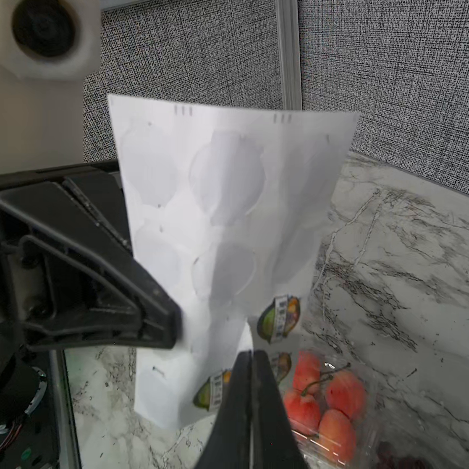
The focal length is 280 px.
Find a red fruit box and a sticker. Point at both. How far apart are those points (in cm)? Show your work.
Red fruit box: pixel (328, 387), depth ≈ 31.4 cm
Sticker: pixel (278, 319), depth ≈ 10.5 cm
Gap in the image plane ≈ 16.6 cm
Depth gap = 31.4 - 10.5 = 20.9 cm
Distance = √(gap in the image plane² + depth gap²) = √(16.6² + 20.9²) = 26.7 cm
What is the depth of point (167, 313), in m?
0.088
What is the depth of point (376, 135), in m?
0.699
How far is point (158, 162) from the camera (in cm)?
7.8
